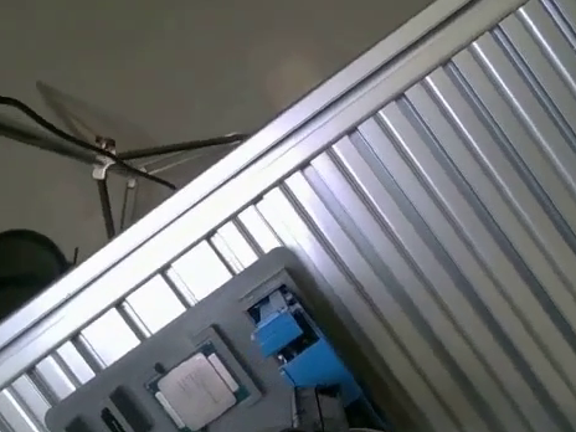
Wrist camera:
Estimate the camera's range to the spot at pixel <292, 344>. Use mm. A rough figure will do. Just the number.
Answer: 179
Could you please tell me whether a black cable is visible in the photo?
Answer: Yes, there is.
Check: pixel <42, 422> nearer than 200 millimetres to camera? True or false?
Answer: False
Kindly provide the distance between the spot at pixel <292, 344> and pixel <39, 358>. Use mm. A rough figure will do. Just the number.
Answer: 235
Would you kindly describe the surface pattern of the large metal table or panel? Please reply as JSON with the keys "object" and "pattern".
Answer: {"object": "metal table or panel", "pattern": "parallel ridges and grooves"}
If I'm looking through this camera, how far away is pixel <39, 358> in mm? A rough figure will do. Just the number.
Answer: 327
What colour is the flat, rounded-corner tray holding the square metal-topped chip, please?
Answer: Grey
